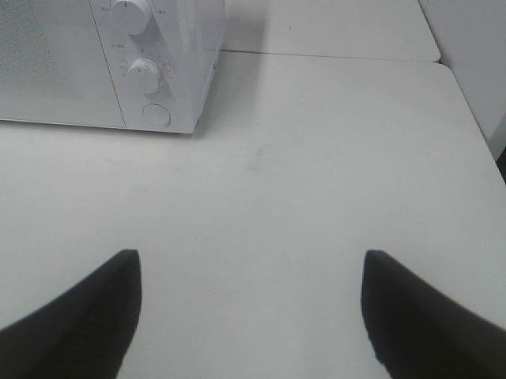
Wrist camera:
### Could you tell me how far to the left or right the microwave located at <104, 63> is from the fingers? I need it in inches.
left by 6.5 inches

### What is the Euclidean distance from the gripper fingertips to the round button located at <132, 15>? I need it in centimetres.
36.0 centimetres

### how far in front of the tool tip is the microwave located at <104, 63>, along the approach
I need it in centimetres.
38.3 centimetres

